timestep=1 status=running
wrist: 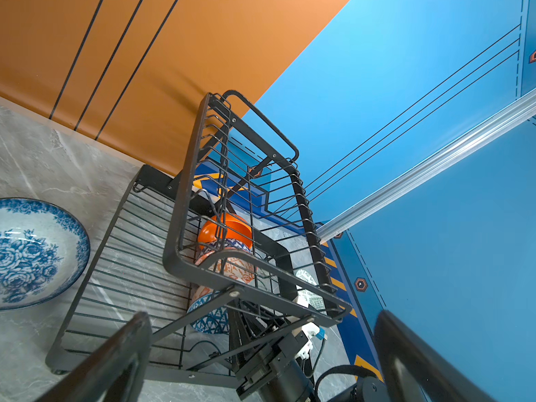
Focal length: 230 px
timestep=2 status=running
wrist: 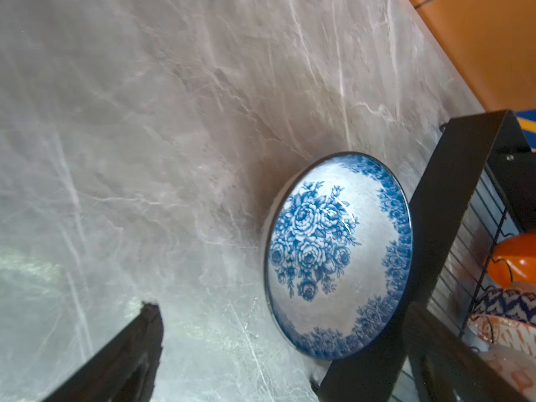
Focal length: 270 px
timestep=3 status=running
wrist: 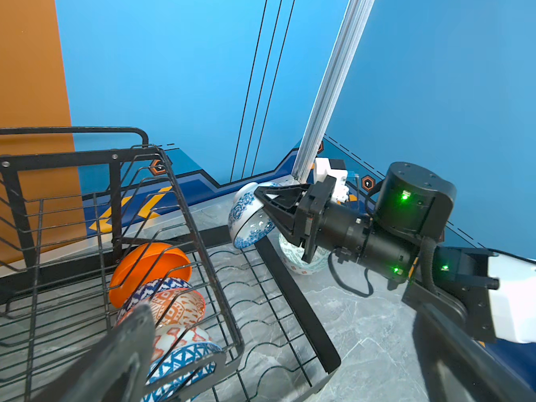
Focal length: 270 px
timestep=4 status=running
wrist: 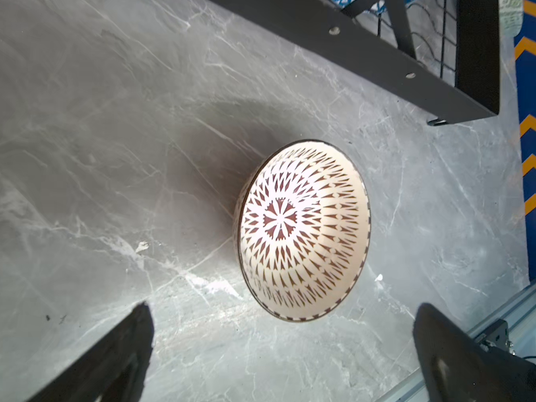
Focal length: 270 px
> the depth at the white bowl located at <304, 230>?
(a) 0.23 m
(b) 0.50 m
a
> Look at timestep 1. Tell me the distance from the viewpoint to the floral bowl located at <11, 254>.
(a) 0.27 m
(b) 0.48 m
a
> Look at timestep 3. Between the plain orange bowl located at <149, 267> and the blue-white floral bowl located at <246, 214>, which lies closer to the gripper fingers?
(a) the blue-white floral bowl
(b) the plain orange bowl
a
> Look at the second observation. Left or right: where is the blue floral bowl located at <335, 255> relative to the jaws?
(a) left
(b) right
b
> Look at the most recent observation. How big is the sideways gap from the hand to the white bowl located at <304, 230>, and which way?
0.02 m right.
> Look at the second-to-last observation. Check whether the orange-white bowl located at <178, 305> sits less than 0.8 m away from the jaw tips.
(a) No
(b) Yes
b
